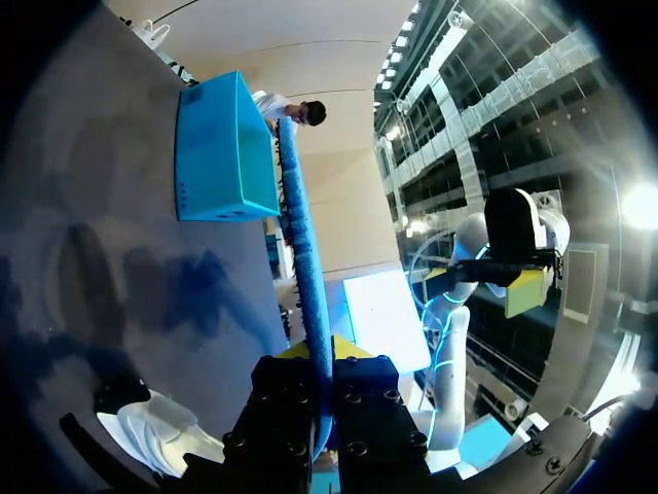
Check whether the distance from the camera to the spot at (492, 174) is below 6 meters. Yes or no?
Yes.
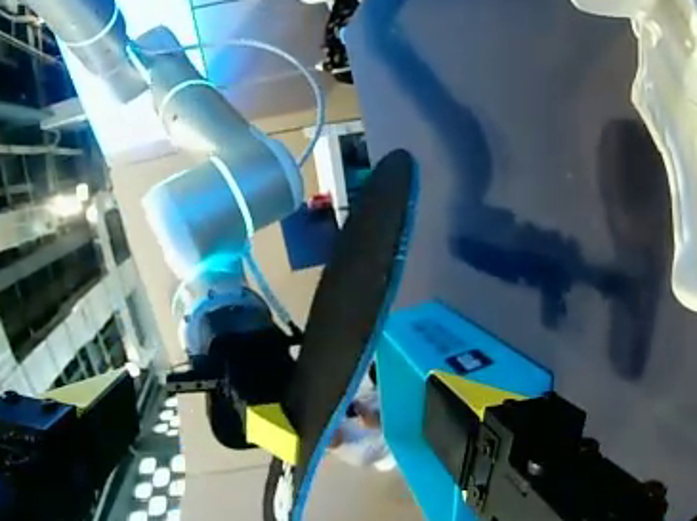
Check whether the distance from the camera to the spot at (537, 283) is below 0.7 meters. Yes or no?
Yes.
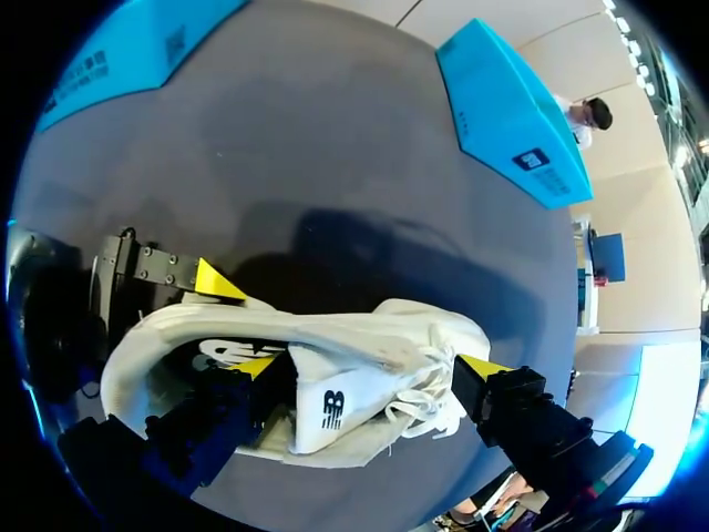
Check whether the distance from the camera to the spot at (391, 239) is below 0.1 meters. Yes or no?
No.
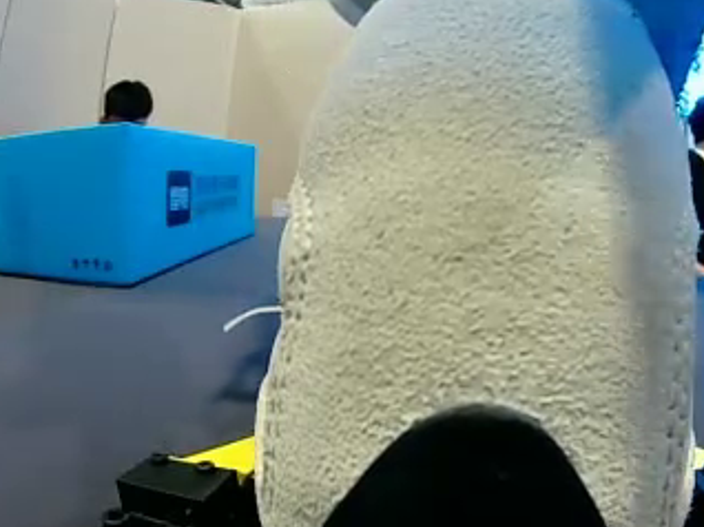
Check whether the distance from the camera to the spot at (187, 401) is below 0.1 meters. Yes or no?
No.
